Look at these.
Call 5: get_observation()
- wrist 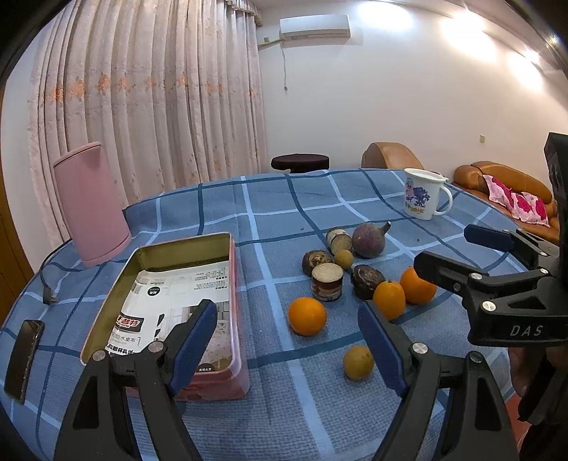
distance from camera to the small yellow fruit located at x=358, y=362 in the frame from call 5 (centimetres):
14.2
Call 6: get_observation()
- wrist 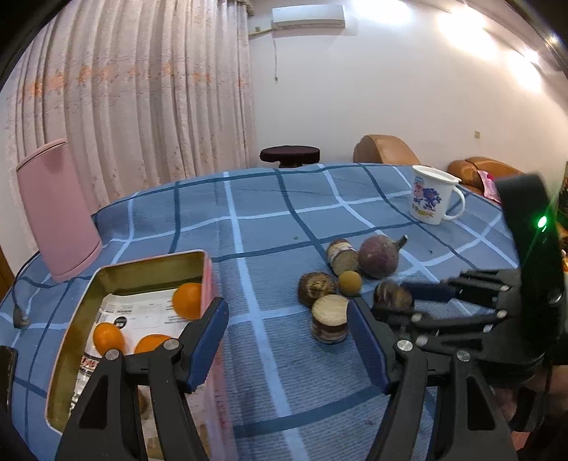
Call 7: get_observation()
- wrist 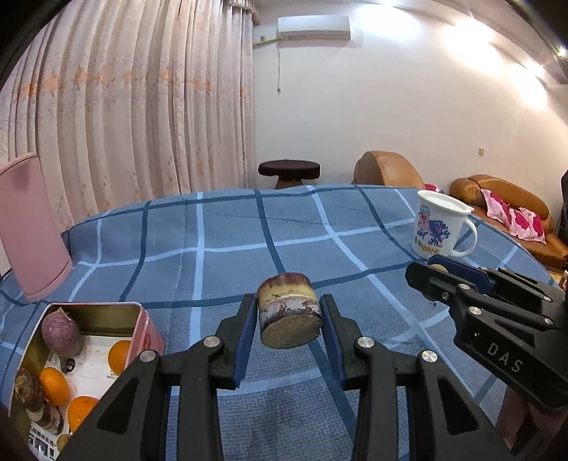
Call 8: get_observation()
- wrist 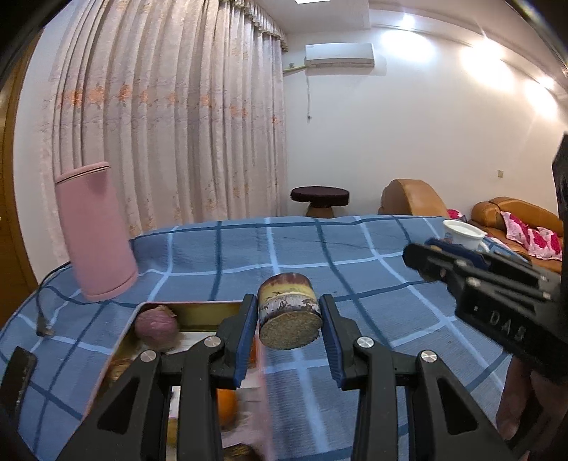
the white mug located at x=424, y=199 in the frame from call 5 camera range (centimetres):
37.8
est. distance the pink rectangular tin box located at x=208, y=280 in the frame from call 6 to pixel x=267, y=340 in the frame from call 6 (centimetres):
7.3
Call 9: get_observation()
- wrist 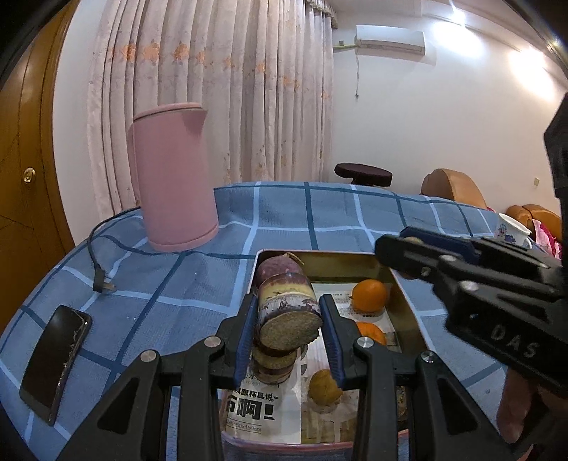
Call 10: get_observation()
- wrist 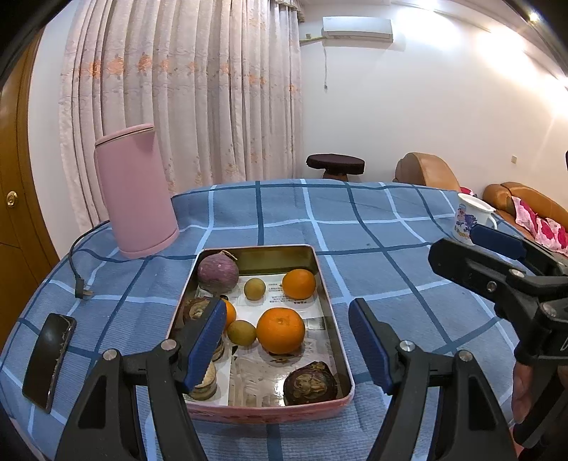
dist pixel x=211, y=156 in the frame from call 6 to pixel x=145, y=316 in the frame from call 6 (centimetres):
173.4
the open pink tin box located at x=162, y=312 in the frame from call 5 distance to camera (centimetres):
21.6
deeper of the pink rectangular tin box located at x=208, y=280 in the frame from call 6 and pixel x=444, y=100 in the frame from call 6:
pixel x=444, y=100 in the frame from call 6
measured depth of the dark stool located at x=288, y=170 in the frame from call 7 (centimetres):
194.6
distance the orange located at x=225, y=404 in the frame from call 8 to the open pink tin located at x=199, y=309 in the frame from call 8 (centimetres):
12.3
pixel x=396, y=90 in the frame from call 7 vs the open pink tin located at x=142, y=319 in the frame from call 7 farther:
pixel x=396, y=90 in the frame from call 7
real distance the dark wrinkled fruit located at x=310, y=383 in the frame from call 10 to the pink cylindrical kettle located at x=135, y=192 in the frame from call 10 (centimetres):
36.0
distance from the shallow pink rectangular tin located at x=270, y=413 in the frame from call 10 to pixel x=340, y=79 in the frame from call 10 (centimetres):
283.3
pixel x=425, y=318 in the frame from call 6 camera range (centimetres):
11.6
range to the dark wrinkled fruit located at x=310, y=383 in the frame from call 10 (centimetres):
14.2
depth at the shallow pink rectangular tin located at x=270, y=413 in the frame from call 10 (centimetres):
11.6
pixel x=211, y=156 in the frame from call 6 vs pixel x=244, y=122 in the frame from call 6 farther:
pixel x=244, y=122 in the frame from call 6
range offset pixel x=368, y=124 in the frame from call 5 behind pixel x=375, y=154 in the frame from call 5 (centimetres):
65.6
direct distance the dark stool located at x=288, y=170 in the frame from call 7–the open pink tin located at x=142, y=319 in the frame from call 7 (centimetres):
195.9
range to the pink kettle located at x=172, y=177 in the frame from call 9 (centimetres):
27.4
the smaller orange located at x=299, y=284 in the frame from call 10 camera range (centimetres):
24.6
